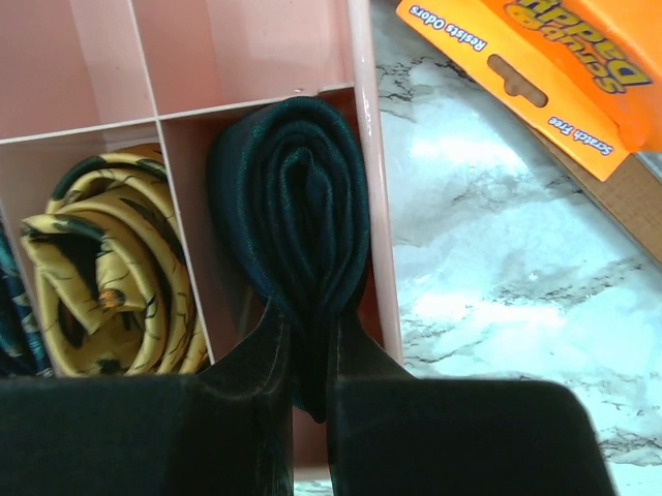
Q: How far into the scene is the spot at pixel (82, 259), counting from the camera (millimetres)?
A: 135 millimetres
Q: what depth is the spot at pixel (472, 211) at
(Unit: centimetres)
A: 18.8 centimetres
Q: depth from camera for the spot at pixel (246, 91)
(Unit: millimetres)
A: 177 millimetres
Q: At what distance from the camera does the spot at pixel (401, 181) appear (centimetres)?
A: 18.6 centimetres
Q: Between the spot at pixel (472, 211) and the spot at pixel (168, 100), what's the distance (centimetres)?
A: 13.4 centimetres
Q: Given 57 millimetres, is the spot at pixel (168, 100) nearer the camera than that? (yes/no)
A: no
